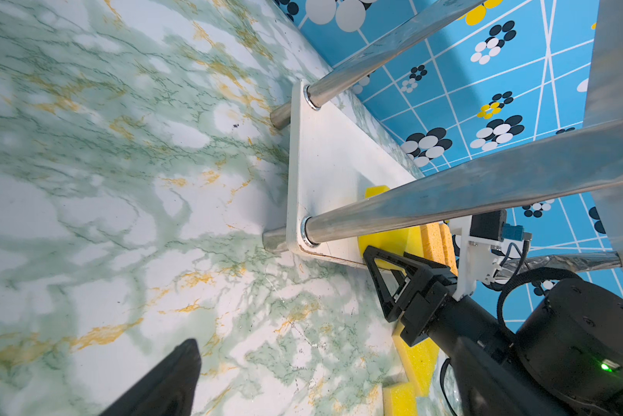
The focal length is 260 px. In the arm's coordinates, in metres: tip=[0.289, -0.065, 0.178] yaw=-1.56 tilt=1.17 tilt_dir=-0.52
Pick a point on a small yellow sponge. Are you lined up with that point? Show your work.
Small yellow sponge: pixel (400, 404)
Spot straight below the gripper: (146, 347)
Gap right in the image ≈ 0.358 m
Gap up in the image ≈ -0.079 m
Image right, in the arm's axes = (cos(yaw), sin(yaw)) = (cos(-1.56), sin(-1.56)) = (0.011, -1.000)
Image up, in the arm's axes = (-sin(yaw), cos(yaw)) = (1.000, 0.011)
Move = gap right * image right + gap up * image up = 0.358 * (0.011, -1.000) + (-0.079) * (1.000, 0.011) = (-0.075, -0.359) m
New position = tip + move = (0.289, -0.065) + (-0.075, -0.359) = (0.214, -0.424) m
Length of the move = sqrt((-0.075)^2 + (-0.359)^2) = 0.367 m
Lined up (within 0.02 m)? 0.367 >= 0.02, so no
